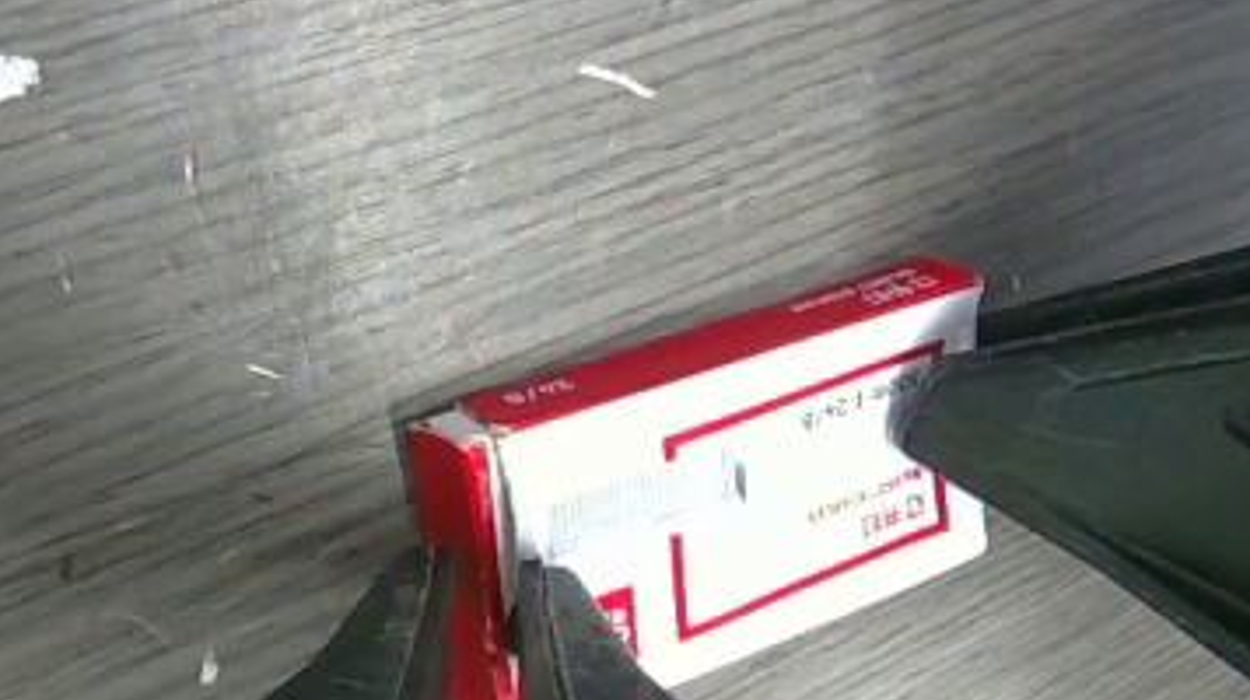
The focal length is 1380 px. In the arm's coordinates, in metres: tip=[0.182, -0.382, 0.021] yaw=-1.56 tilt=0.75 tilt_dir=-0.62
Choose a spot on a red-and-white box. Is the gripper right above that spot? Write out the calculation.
Red-and-white box: at (712, 474)
Where the gripper would land: (477, 582)
Error right in the image ≈ 0.028 m
Error up in the image ≈ 0.010 m
Image right, in the arm's axes = (cos(yaw), sin(yaw)) = (cos(-1.56), sin(-1.56)) = (0.011, -1.000)
Image up, in the arm's axes = (-sin(yaw), cos(yaw)) = (1.000, 0.011)
Move = error right * image right + error up * image up = 0.028 * (0.011, -1.000) + 0.010 * (1.000, 0.011) = (0.010, -0.028) m
Goal = tip + move = (0.182, -0.382) + (0.010, -0.028) = (0.192, -0.410) m
Distance to move = sqrt(0.010^2 + (-0.028)^2) = 0.030 m
Lined up (within 0.02 m)? 0.030 >= 0.02, so no
